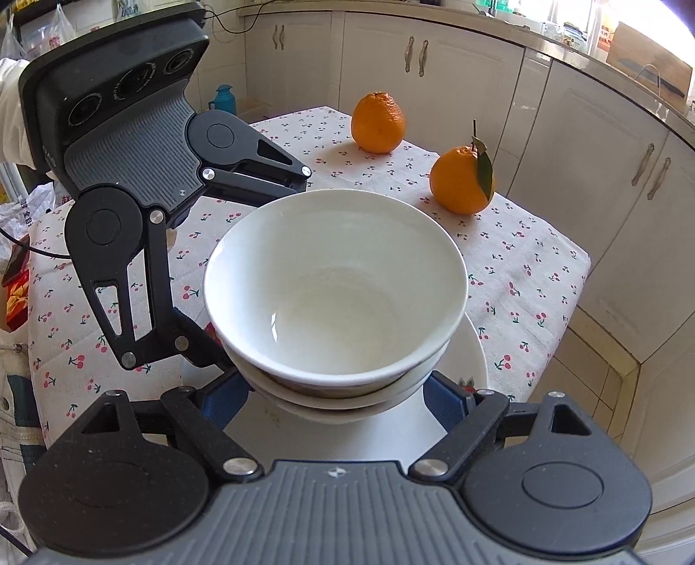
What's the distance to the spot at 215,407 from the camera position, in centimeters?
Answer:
10.1
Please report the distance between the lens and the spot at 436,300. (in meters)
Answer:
0.128
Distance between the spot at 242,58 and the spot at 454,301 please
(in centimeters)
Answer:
208.3
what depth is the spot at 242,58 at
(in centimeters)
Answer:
148.7
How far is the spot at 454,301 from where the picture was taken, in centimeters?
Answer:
11.5
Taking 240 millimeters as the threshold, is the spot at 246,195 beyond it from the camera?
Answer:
No
